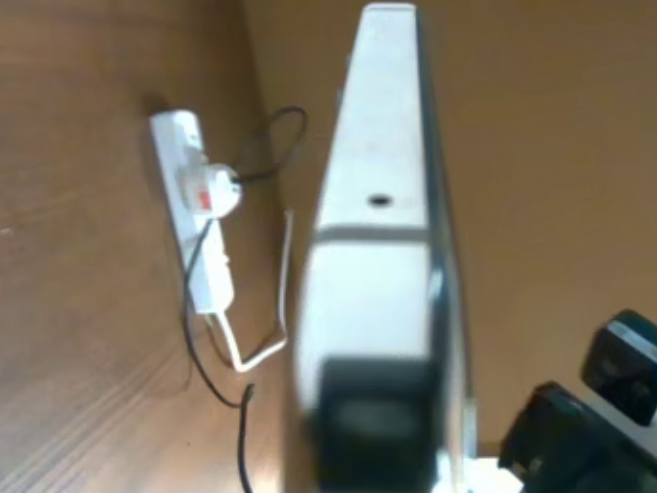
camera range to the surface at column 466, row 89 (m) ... 0.934
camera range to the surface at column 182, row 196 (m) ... 0.630
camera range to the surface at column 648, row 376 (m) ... 0.283
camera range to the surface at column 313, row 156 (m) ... 1.014
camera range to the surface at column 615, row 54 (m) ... 0.880
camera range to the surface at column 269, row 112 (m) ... 1.015
